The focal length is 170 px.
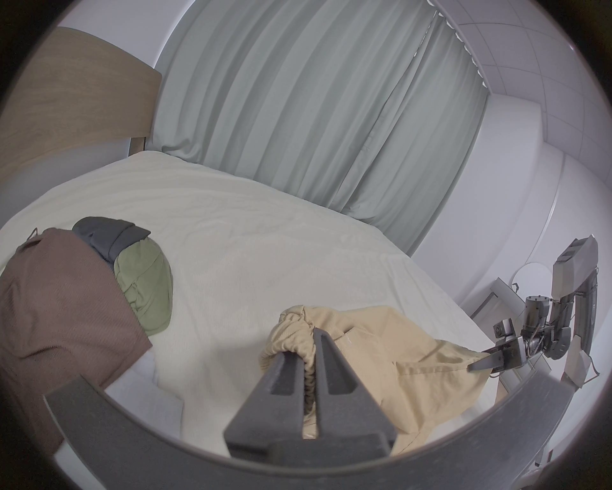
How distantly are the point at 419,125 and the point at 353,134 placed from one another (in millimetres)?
676

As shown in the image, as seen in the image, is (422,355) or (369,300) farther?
(369,300)

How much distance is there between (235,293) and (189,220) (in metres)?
0.25

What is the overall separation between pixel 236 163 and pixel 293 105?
521mm

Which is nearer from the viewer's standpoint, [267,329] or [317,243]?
[267,329]

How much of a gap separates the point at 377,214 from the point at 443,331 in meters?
1.22

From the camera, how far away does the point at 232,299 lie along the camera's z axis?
254 mm

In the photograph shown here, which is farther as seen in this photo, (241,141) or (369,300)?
(241,141)

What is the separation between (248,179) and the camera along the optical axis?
97.4 cm

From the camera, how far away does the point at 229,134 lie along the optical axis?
0.85 metres

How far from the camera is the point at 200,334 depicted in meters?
0.18

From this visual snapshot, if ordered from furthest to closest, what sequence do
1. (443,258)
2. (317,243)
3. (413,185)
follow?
(443,258), (413,185), (317,243)

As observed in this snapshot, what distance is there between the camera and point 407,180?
1.35 metres

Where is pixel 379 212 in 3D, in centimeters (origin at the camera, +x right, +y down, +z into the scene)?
(69.2, -31.0, 145.5)

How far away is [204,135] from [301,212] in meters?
0.79

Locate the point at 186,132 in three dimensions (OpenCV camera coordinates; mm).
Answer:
(-702, -664, 723)

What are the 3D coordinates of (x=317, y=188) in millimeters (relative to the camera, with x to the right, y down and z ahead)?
(88, -439, 1242)

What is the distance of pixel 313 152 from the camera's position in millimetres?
1039

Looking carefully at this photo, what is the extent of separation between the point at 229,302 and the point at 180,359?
4.51 inches

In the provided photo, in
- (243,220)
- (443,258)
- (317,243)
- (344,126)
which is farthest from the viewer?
(443,258)

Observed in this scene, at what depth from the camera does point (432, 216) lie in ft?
5.49

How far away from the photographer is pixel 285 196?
105.0 centimetres

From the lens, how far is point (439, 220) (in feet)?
5.45
